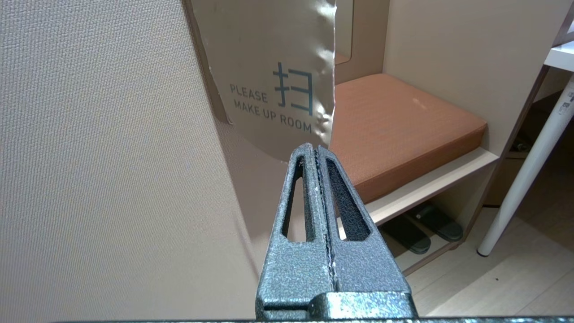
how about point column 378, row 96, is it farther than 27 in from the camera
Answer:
yes
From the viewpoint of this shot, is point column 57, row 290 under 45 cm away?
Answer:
yes
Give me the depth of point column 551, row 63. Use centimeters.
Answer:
62.6 cm
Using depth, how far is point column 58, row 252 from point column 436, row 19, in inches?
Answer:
38.8 in
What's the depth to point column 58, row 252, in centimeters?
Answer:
24.1 cm
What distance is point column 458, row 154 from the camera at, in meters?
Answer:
0.810 m
